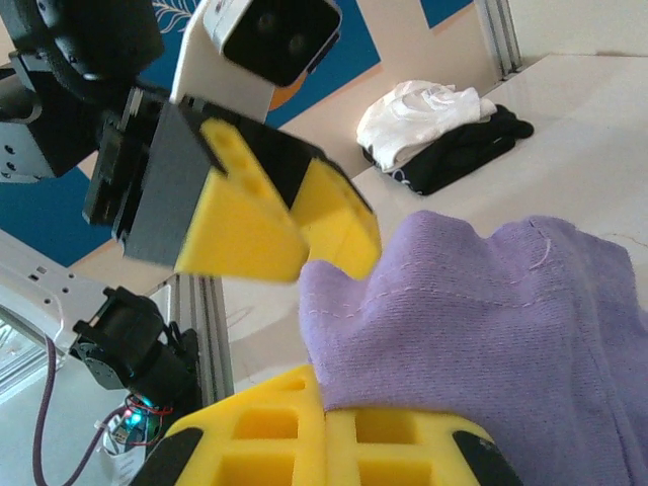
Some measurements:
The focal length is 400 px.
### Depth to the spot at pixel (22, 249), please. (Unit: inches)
It's about 15.5 inches away.

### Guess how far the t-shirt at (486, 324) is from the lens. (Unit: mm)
77 millimetres, roughly.

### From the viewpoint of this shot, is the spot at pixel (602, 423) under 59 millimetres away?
nope

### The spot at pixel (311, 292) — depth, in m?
0.089 metres or so.

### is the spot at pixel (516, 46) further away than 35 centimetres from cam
yep

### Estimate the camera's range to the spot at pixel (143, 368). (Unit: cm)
I'd say 43.2 centimetres.

